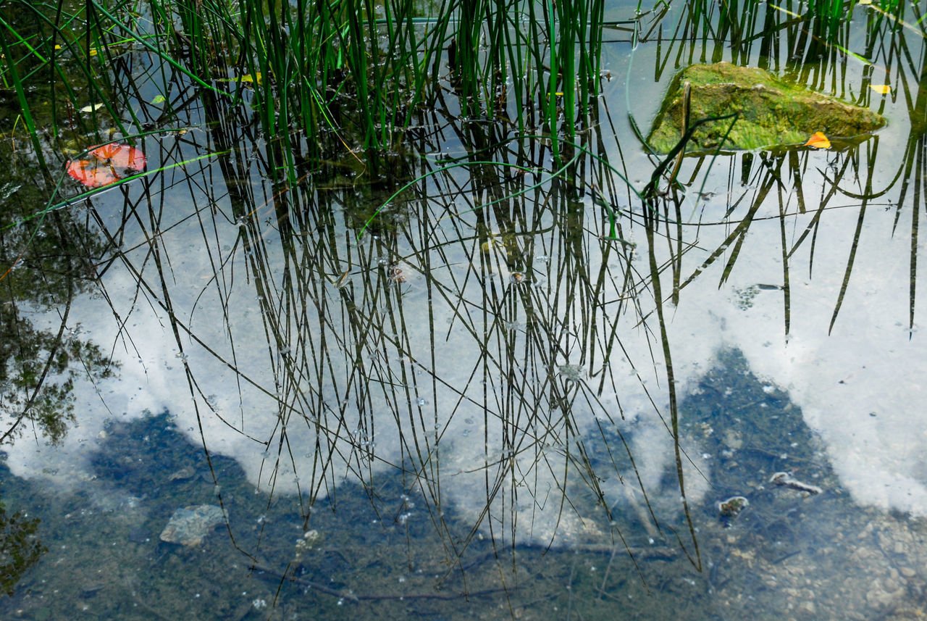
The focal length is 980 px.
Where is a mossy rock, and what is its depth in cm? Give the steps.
Pixel: (754, 110)
Edge pixels: (660, 109), (884, 119)
Span in the image = sqrt((884 - 660)**2 + (119 - 109)**2) = 224 px
True span ~ 41.8 cm
Depth = focal length * true span / span in the image = 980 * 41.8 / 224 = 182.9 cm
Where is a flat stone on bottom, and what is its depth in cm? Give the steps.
Pixel: (192, 524)
Edge pixels: (161, 538), (221, 511)
Span in the image = sqrt((221 - 161)**2 + (538 - 511)**2) = 66 px
True span ~ 8.2 cm
Depth = focal length * true span / span in the image = 980 * 8.2 / 66 = 121.8 cm
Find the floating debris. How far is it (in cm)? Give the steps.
Pixel: (106, 165)
Edge pixels: (68, 173), (144, 156)
Span in the image = sqrt((144 - 68)**2 + (173 - 156)**2) = 78 px
True span ~ 14.6 cm
Depth = focal length * true span / span in the image = 980 * 14.6 / 78 = 183.4 cm
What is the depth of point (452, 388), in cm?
134.3
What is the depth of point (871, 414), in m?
1.274
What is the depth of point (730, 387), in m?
1.317
